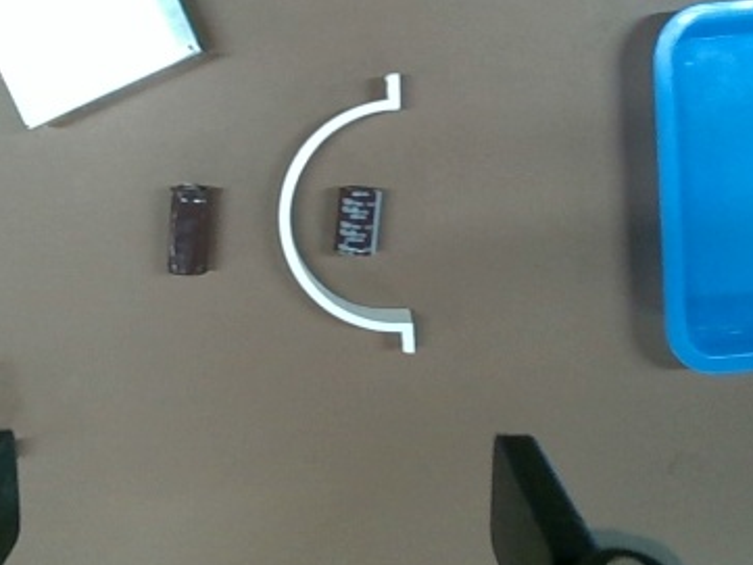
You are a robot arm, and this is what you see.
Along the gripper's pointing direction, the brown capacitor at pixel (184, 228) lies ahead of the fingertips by 41 centimeters.
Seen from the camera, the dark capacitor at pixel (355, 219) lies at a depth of 56 centimeters.
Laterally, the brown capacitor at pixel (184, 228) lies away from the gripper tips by 8 centimeters to the left.
